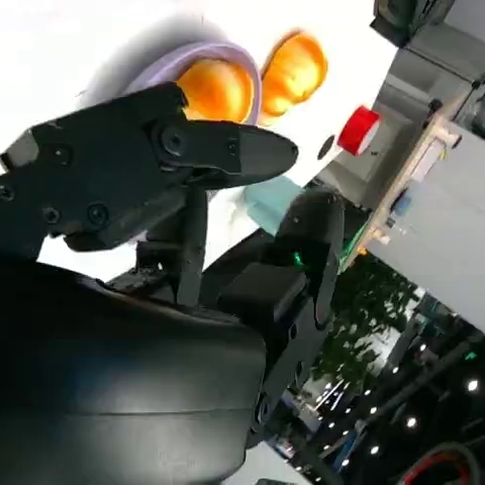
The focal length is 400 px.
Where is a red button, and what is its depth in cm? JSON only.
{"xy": [359, 130], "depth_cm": 78.8}
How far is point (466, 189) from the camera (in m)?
2.15
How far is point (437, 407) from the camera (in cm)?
476.6
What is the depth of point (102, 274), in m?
0.39
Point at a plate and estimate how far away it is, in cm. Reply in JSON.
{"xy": [203, 53], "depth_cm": 31.0}
